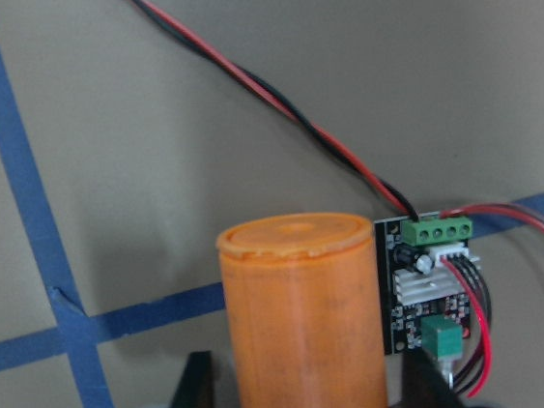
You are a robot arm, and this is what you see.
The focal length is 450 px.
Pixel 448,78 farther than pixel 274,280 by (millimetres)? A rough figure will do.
44 millimeters.

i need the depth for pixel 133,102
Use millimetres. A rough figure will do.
146 millimeters.

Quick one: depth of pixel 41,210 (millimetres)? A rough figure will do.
147 millimeters.

